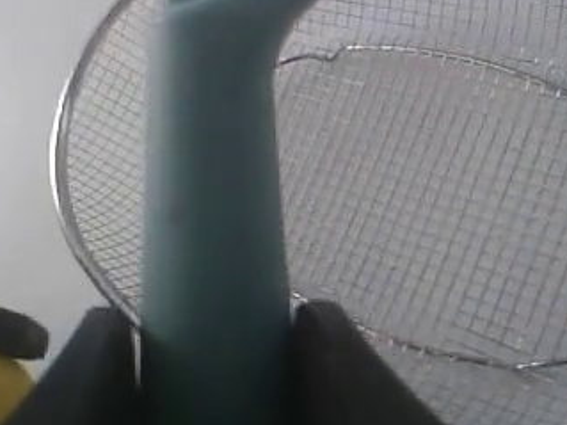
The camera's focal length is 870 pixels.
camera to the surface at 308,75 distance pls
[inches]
16.9 in

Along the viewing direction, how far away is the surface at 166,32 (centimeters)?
11.0 cm

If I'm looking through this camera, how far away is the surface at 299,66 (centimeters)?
43.2 cm

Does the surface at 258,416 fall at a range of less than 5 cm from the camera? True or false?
False

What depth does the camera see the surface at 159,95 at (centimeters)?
11.0 cm

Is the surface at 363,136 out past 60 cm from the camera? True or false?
False

